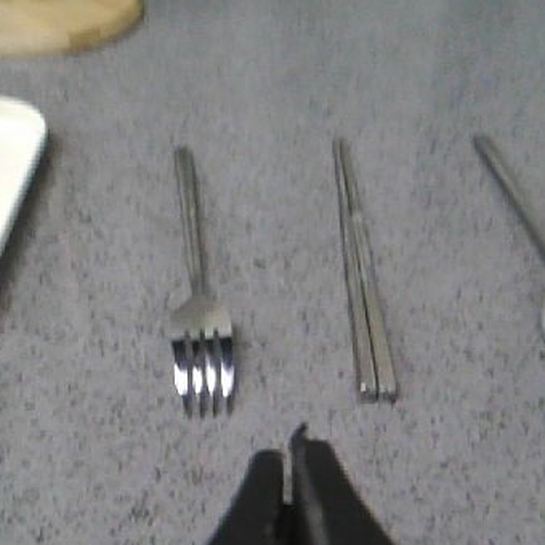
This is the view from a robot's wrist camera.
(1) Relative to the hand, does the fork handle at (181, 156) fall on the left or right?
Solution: Left!
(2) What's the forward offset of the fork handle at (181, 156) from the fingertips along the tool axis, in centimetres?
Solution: About 30.8 centimetres.
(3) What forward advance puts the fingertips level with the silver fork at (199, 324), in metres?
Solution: Around 0.186 metres forward.
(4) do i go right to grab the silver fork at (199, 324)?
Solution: No.
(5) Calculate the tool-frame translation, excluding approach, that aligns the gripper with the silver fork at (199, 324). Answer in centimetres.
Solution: Move the gripper 3.5 centimetres left and 5.1 centimetres down.
